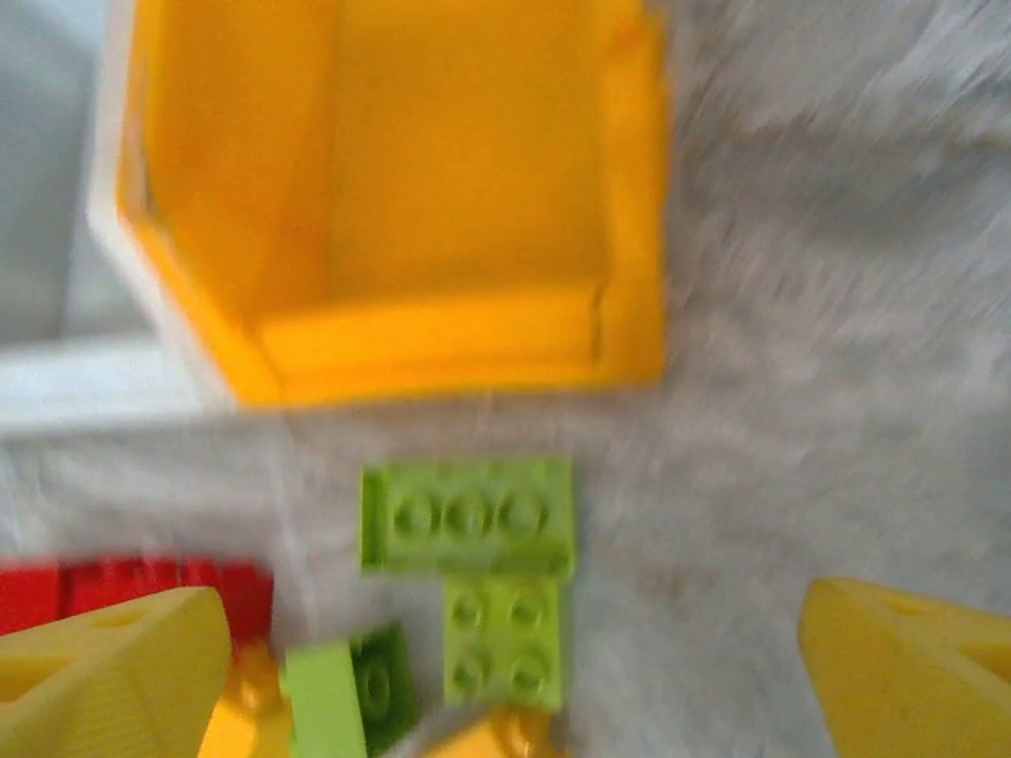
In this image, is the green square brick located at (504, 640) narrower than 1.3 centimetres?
No

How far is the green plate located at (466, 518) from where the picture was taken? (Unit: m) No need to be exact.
0.18 metres

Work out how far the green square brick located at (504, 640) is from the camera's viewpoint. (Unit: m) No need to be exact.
0.16 metres

